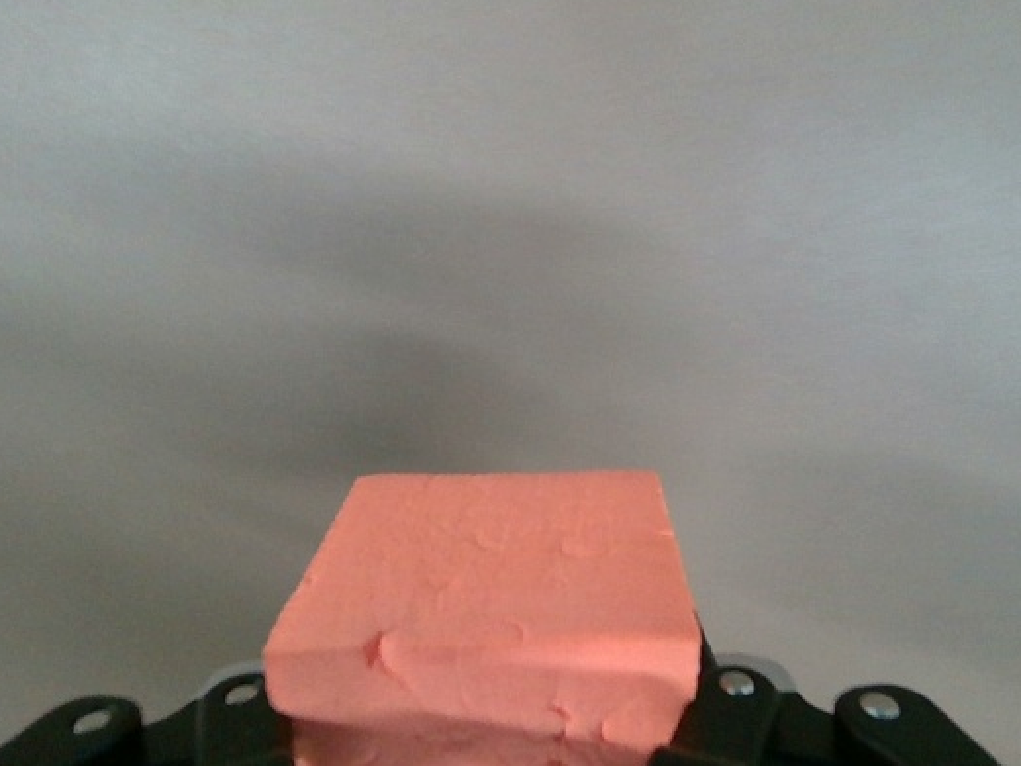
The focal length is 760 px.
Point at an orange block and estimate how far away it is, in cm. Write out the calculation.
Pixel: (483, 639)
Opposite edges: (271, 636), (698, 636)
Apparent span = 698 - 271 = 427 px
True span: about 5.8 cm
Depth = focal length * true span / apparent span = 760 * 5.8 / 427 = 10.3 cm
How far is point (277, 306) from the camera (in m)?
0.336
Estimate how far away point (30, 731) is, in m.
0.104
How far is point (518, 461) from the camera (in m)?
0.331
